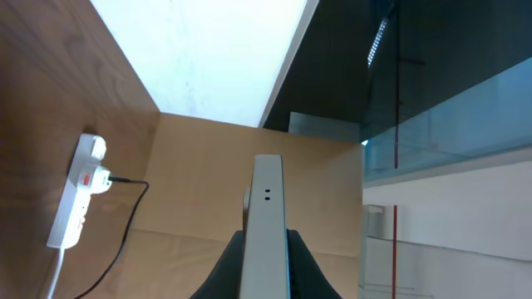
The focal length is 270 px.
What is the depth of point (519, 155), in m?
1.021
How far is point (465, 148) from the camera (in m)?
1.269
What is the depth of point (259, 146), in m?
0.979
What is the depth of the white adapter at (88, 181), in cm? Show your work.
Physical size ~ 20.7 cm
Opposite edges: (67, 248), (102, 138)
Size in the image = sqrt((102 - 67)**2 + (248 - 138)**2) = 115 px
Depth = focal length * physical size / size in the image = 270 * 20.7 / 115 = 48.6 cm
